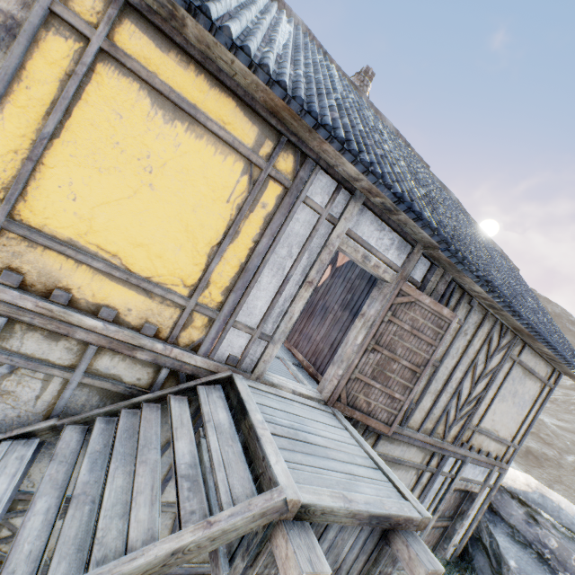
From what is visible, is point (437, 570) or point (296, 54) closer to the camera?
point (437, 570)

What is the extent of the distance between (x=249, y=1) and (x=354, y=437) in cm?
590

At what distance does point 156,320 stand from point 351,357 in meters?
2.80

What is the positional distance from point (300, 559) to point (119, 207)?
3.21 meters

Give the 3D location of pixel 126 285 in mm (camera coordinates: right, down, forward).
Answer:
(-1687, -23, 3008)

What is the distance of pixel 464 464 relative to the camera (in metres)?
6.45

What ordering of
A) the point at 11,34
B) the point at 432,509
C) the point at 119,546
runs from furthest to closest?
the point at 432,509, the point at 11,34, the point at 119,546

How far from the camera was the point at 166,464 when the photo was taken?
11.9 feet

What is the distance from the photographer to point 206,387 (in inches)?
132

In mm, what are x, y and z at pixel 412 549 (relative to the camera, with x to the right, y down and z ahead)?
(1102, 2302, 2527)

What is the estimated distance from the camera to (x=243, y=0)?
3.47 meters

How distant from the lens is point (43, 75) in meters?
2.39

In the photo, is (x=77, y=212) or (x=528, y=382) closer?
(x=77, y=212)

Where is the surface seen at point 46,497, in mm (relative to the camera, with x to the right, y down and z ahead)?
(-1832, 1593, 2184)

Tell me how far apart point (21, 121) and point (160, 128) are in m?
1.08

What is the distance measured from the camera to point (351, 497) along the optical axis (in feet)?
8.09

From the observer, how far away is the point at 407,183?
4109 mm

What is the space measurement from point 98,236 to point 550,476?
141ft

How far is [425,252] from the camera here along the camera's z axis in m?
4.29

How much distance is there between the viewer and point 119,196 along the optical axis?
9.18 ft

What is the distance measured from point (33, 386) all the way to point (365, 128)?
5.18m

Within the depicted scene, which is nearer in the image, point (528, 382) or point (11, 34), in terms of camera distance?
point (11, 34)

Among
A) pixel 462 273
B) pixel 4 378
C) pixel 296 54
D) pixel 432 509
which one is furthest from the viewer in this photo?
pixel 432 509
